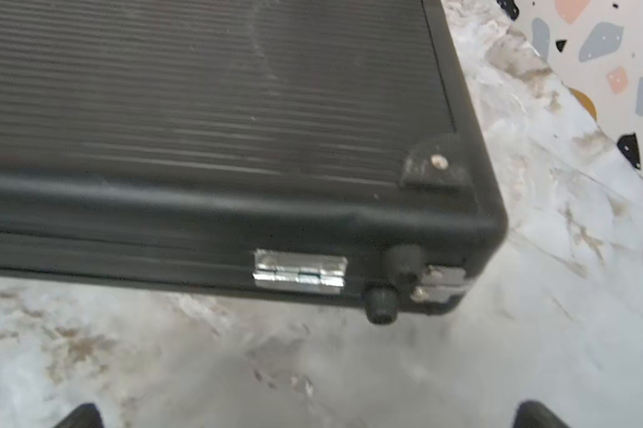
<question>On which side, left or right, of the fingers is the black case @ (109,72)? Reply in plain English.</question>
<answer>Left!</answer>
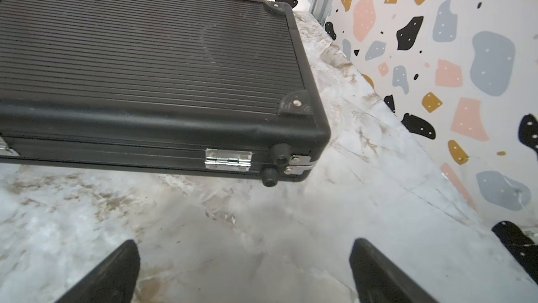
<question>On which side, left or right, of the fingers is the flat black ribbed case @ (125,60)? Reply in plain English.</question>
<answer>Left!</answer>
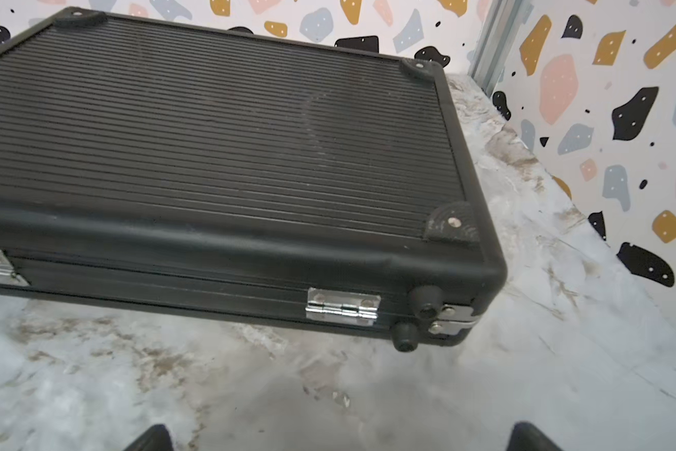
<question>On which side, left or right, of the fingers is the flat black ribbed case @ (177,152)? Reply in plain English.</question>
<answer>Left!</answer>
